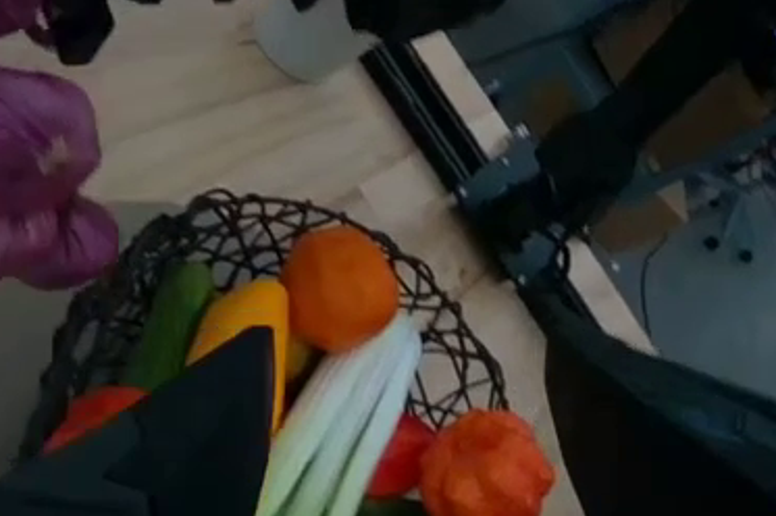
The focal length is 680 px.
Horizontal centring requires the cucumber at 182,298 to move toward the right.
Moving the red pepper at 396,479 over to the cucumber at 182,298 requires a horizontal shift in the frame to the left.
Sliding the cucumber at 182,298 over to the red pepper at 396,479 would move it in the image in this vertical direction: down.
